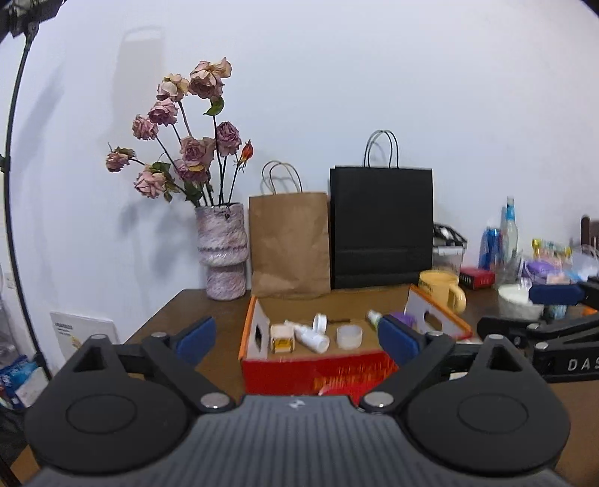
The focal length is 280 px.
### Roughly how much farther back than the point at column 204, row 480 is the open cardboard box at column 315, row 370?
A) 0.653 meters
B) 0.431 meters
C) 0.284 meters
C

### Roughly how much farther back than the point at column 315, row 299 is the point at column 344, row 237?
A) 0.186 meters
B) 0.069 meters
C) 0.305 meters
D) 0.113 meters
D

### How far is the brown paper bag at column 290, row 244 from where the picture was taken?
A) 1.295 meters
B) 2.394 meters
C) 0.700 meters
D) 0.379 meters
C

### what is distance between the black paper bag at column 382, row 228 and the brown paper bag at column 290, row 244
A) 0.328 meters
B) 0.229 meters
B

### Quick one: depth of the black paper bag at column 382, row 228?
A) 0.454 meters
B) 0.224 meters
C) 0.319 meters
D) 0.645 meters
D

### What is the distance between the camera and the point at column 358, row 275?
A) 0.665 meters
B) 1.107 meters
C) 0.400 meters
A

